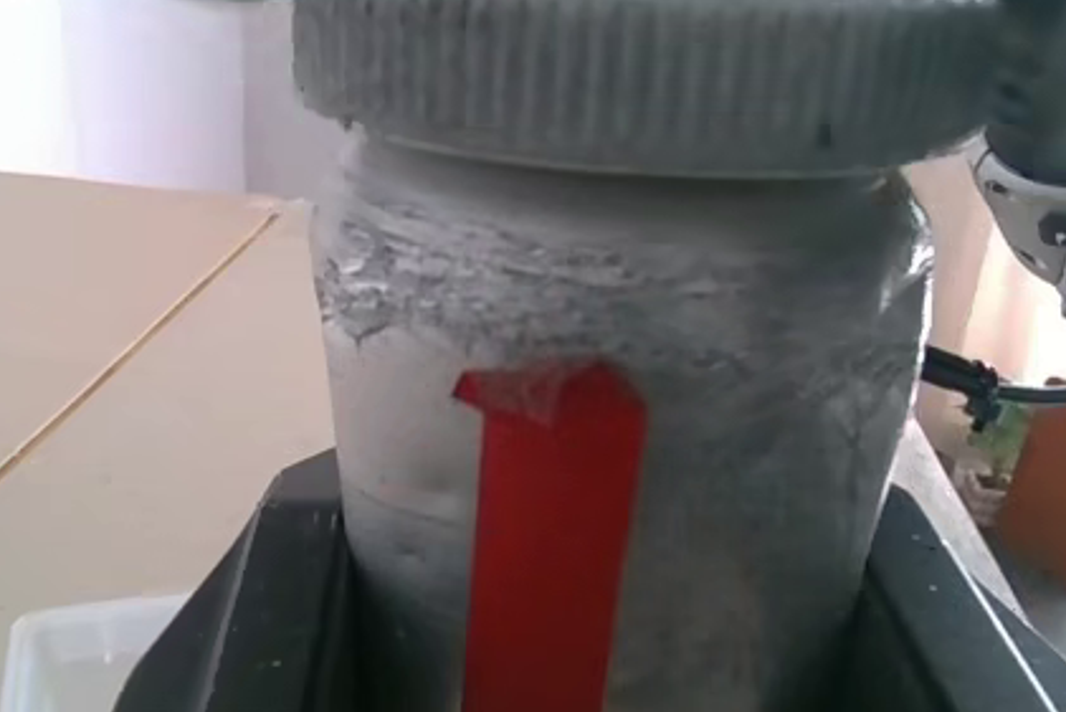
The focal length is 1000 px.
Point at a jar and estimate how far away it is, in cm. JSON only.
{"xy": [619, 487], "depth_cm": 5.9}
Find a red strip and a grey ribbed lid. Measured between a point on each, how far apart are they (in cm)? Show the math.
Red strip: pixel (543, 665), depth ≈ 6.4 cm
Grey ribbed lid: pixel (644, 54), depth ≈ 5.3 cm
Offset across the image ≈ 3.6 cm
Depth offset = 6.4 − 5.3 = 1.1 cm
Straight-line distance = √(offset across the image² + depth offset²) = √(3.6² + 1.1²) = 3.8 cm
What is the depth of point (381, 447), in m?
0.066
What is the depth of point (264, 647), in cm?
6.4
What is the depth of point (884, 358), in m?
0.062
